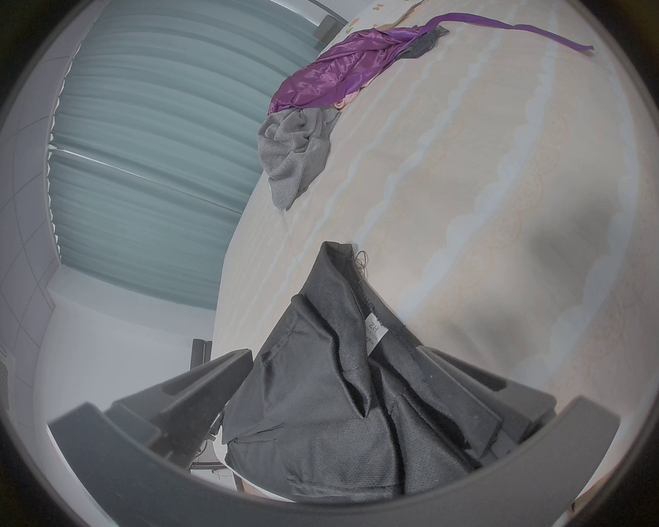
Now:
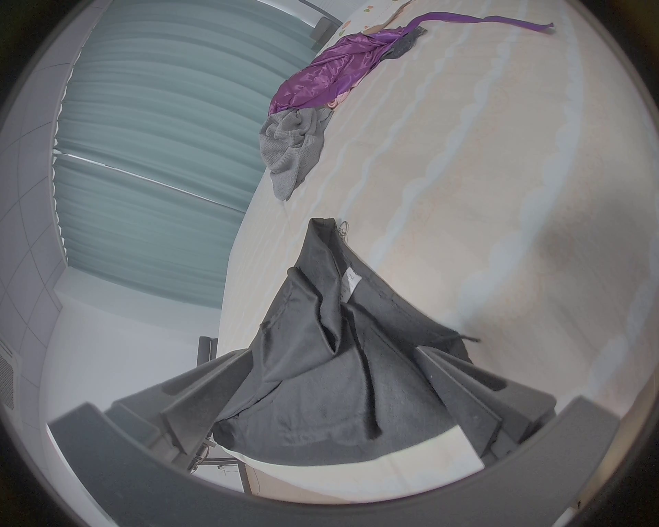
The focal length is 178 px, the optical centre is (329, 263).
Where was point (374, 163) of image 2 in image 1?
[400, 181]
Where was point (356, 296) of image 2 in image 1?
[383, 351]
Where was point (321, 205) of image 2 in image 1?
[329, 223]
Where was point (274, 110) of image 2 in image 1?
[275, 109]
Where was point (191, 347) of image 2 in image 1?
[186, 349]
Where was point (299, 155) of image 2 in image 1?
[303, 161]
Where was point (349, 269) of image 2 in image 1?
[372, 314]
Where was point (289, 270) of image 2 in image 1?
[294, 297]
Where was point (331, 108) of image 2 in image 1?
[337, 109]
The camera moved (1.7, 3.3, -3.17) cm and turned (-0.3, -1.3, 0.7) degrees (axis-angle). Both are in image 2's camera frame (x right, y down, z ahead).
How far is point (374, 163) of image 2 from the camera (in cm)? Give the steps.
Same point in image 1: (400, 181)
Lens distortion: too large to triangulate
Depth by eye ≈ 17.0 cm
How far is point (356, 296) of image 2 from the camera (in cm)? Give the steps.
Same point in image 1: (383, 351)
Lens distortion: too large to triangulate
Depth by eye ≈ 14.5 cm
